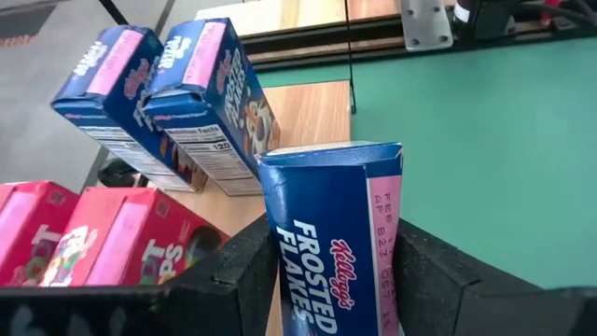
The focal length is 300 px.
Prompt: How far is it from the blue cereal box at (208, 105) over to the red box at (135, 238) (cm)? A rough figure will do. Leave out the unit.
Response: 8

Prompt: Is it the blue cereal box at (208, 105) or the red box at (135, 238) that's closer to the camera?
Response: red box

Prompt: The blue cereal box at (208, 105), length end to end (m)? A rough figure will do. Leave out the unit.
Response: 0.13

